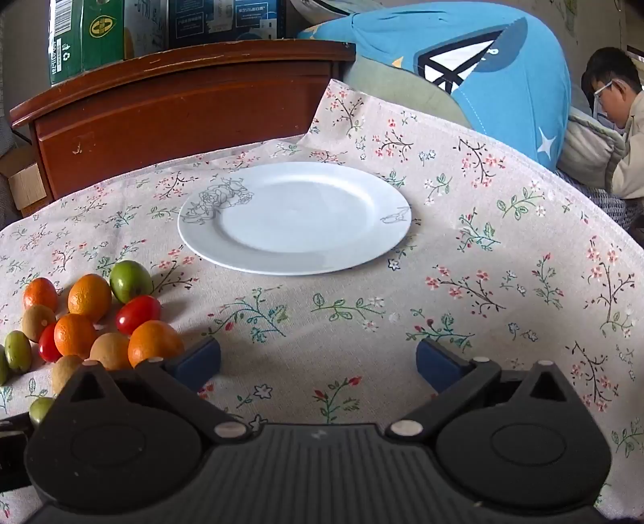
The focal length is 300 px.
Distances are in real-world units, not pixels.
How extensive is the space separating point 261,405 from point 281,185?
241 mm

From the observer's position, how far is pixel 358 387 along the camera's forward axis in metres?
0.140

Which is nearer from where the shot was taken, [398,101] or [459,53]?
[459,53]

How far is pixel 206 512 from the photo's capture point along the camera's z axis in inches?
1.31

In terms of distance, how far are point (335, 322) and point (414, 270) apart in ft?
0.253

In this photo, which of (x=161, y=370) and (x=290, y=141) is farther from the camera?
(x=290, y=141)

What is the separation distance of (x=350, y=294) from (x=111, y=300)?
0.163 metres

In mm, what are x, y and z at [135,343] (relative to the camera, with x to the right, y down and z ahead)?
(-90, 35, 124)

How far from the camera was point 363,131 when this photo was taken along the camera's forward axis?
36.3 cm

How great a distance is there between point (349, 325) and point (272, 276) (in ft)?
0.209

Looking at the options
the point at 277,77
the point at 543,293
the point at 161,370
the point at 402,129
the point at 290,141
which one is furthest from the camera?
the point at 290,141

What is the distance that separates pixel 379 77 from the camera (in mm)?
322

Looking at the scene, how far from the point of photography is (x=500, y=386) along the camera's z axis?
7.3 centimetres

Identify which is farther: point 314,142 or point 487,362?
point 314,142

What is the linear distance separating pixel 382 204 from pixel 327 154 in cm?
16.7

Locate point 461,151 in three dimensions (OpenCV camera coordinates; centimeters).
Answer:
(13.6, -11.3, 24.6)

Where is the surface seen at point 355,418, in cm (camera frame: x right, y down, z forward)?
(1.7, 6.8, 12.7)

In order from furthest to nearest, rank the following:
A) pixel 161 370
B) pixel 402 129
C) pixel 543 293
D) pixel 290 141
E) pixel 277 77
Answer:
1. pixel 290 141
2. pixel 277 77
3. pixel 402 129
4. pixel 543 293
5. pixel 161 370

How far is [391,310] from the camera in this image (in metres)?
0.182

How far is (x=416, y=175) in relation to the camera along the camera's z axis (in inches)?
12.08

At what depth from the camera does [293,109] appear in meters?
0.390

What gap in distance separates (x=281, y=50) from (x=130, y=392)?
16.01 inches

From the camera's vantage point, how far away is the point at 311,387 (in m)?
0.140
